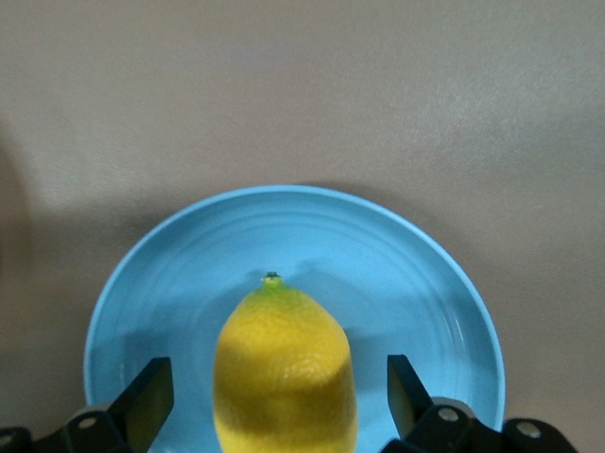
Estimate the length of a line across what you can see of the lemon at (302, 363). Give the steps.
Actual size ≈ 5.5 cm
Edges: (214, 363), (352, 363)
Apparent size = 352 − 214 = 138 px
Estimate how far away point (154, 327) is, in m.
0.186
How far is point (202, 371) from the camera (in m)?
0.192
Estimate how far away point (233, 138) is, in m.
0.182
